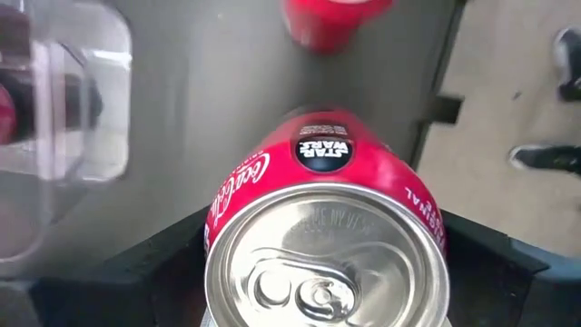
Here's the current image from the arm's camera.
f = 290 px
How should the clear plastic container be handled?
Handle it gently by its rim, without squeezing, so the thin plastic doesn't bend or crack.
Say the depth of point (x=225, y=263). Give it in cm. Answer in JSON.
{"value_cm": 7.4}
Is point (x=96, y=178) nearer to the camera than point (x=503, y=304), or the other way round? Answer in JSON.
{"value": "point (x=503, y=304)"}
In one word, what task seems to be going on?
Picking
Estimate the distance from the camera to point (x=349, y=247). Give it in cm. Answer in JSON.
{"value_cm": 7.2}
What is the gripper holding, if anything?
It is holding a red Coca-Cola can with a Star Wars logo on it.
how far away is the spot near (x=328, y=245) from the camera in this shot
Give it in cm. Answer in JSON.
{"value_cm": 7.2}
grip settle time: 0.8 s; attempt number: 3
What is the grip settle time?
The grip settle time is 0.8 s.
